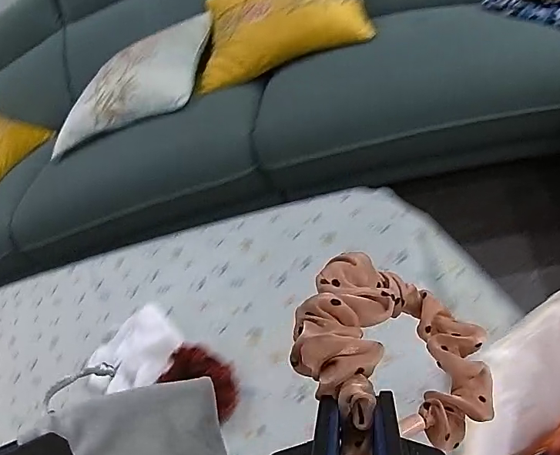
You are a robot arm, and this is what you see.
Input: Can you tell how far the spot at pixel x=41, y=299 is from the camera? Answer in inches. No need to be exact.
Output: 25in
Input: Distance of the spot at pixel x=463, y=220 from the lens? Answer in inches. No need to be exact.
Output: 43in
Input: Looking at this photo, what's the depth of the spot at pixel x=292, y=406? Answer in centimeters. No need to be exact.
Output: 36cm
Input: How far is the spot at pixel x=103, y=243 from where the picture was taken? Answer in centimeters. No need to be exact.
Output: 109cm
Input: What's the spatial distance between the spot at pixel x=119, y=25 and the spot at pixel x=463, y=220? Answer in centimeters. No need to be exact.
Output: 121cm
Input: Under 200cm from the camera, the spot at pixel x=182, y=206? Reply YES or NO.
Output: YES
